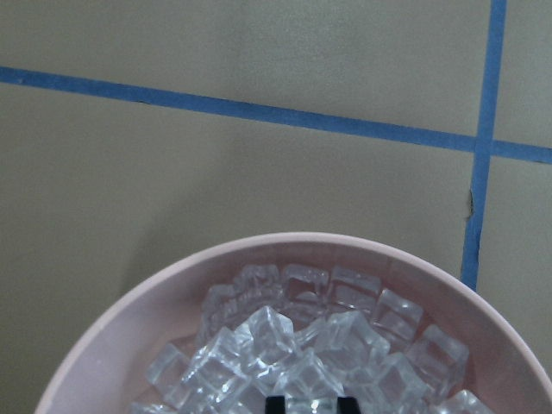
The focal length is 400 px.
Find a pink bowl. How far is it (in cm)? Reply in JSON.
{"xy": [98, 379], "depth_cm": 16.5}
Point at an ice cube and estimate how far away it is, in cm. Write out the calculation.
Location: (437, 357)
Edge pixels: (413, 343), (458, 383)
Apparent size = √((458 - 413)² + (383 - 343)²) = 60 px
True size ≈ 2.8 cm
Depth = focal length · true size / apparent size = 400 · 2.8 / 60 = 18.7 cm
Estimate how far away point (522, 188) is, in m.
0.24
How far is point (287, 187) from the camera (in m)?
0.24
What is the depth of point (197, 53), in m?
0.25
